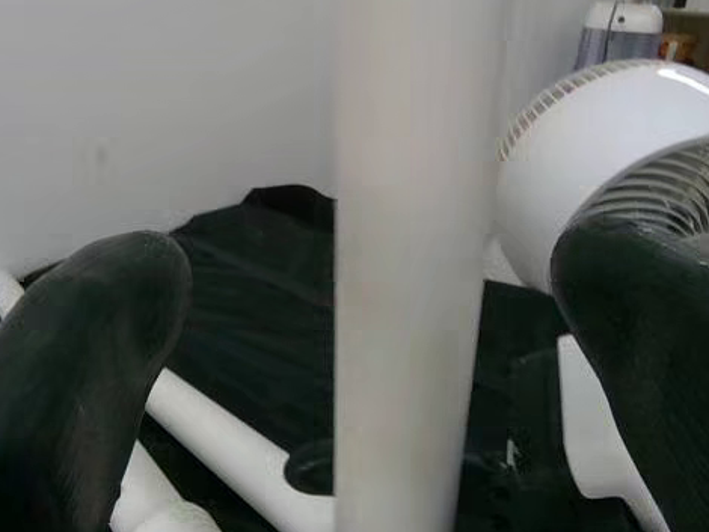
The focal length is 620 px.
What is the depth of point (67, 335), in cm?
6.6
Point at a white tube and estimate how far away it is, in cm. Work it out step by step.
Pixel: (231, 449)
Endpoints: (231, 488), (271, 443)
Size in pixels = sqrt((271 - 231)^2 + (488 - 443)^2) = 60 px
Real size ≈ 3.6 cm
Depth = focal length * real size / size in pixels = 620 * 3.6 / 60 = 37.2 cm
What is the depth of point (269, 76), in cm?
77.9
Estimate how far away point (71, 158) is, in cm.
62.0
